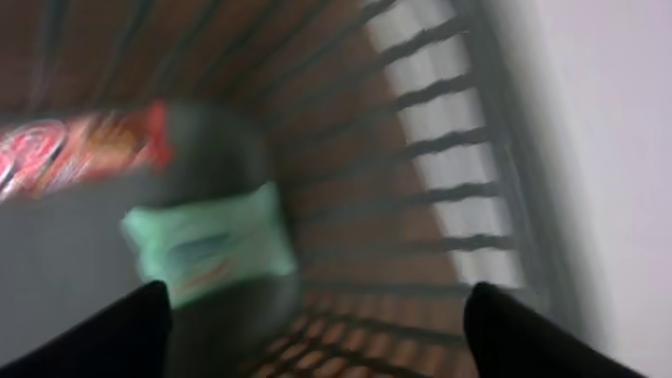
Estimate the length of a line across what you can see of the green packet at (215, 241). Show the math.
Actual size ≈ 14.0 cm
Edge pixels: (138, 262), (282, 223)
Size in the image = √((282 − 138)² + (262 − 223)²) = 149 px
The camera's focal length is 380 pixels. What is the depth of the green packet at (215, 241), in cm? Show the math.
Distance = focal length × actual size / size in the image = 380 × 14.0 / 149 = 35.7 cm
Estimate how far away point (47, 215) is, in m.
0.27
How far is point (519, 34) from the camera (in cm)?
48.2
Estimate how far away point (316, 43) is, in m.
0.28
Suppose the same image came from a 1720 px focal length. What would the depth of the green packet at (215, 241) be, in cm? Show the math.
Distance = focal length × actual size / size in the image = 1720 × 14.0 / 149 = 161.6 cm
